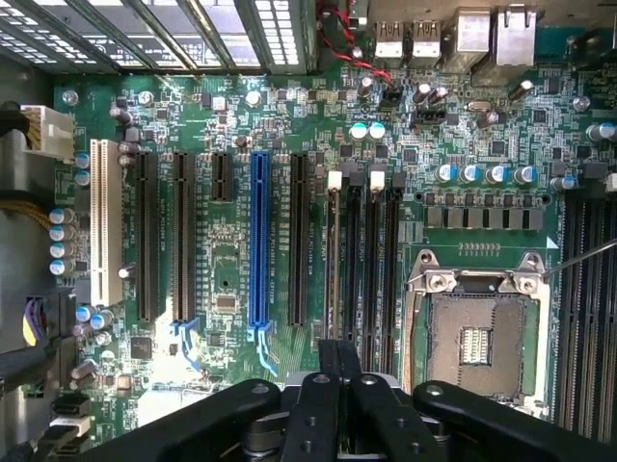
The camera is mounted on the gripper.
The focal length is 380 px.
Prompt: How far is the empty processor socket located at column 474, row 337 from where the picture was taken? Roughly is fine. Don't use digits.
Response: twenty centimetres

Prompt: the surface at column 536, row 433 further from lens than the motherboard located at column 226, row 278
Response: no

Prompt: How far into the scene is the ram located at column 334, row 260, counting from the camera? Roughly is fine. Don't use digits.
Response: twenty centimetres

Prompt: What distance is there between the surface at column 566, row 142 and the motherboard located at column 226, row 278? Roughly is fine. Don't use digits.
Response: nineteen centimetres

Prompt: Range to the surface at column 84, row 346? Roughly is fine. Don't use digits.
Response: twenty-one centimetres

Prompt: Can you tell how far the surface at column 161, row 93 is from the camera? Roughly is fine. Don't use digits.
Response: twenty centimetres

